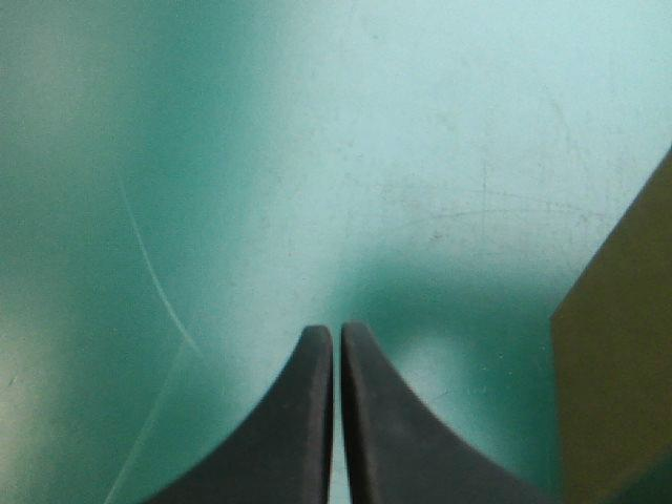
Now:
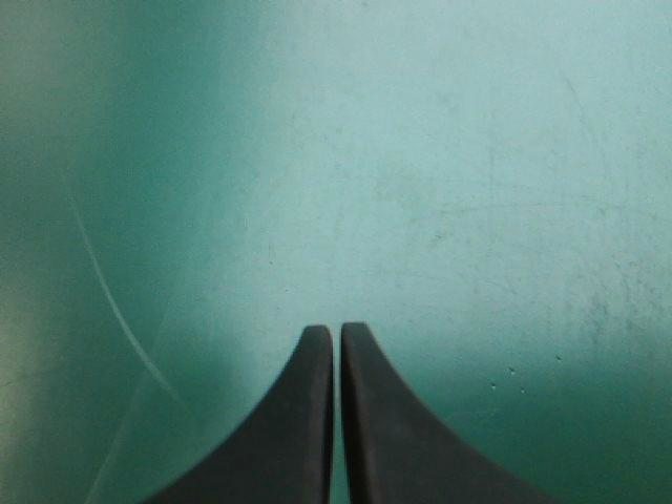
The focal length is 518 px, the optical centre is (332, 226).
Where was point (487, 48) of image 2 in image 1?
[482, 74]
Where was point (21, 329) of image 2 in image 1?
[83, 304]
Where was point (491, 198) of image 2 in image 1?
[484, 205]
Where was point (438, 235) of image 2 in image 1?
[436, 236]
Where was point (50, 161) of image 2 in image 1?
[108, 166]
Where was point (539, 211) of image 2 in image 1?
[526, 217]
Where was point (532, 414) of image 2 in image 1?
[518, 394]
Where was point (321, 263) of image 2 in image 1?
[333, 257]
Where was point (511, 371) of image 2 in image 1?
[499, 356]
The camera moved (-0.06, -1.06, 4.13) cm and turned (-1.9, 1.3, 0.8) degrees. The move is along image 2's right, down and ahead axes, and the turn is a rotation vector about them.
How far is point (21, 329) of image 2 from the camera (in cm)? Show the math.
Match in image 1: (83, 304)
Lens distortion: small
With the camera's turn undone = (83, 304) rotated by (1.9, -1.3, -0.8) degrees = (71, 291)
Shift in x = 71 - 21 = 50 px
Pixels from centre = 71 - 332 = -261 px
Depth = (focal length * move right - pixels from centre * move ahead) / shift = (518 * (-0.06) - (-261) * 4.13) / 50 = (-31.08 - (-1077.93)) / 50 = 1046.85 / 50 = 20.9 cm
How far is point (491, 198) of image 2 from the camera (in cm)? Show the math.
Match in image 1: (484, 205)
Lens distortion: small
With the camera's turn undone = (484, 205) rotated by (1.9, -1.3, -0.8) degrees = (471, 186)
Shift in x = 471 - 491 = -20 px
Pixels from centre = 471 - 332 = 139 px
Depth = (focal length * move right - pixels from centre * move ahead) / shift = (518 * (-0.06) - 139 * 4.13) / (-20) = (-31.08 - 574.07) / (-20) = -605.15 / (-20) = 30.3 cm
